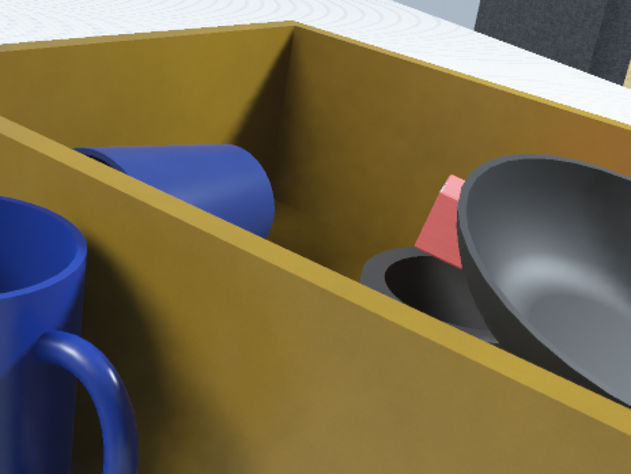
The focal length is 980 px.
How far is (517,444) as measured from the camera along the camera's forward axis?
248 mm

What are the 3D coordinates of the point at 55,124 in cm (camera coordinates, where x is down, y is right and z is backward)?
(-5.6, -13.1, -49.2)

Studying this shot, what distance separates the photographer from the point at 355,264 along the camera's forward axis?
0.585 m

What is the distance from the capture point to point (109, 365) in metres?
0.281

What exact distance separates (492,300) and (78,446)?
0.546ft

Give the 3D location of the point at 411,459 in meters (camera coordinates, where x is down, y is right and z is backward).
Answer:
(0.061, 0.026, -0.270)

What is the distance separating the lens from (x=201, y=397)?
1.038 ft

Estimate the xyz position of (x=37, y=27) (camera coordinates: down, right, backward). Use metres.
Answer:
(-0.216, -0.288, -1.016)

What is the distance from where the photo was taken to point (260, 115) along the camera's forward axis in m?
0.624

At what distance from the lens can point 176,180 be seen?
45.5cm

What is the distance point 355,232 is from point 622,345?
0.281m

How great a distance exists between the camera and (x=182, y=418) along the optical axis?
0.324 meters

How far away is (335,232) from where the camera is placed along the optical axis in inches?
24.67

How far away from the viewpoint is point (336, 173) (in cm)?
62.5

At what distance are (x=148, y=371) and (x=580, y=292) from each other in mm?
169

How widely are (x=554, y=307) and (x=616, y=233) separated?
0.169 feet
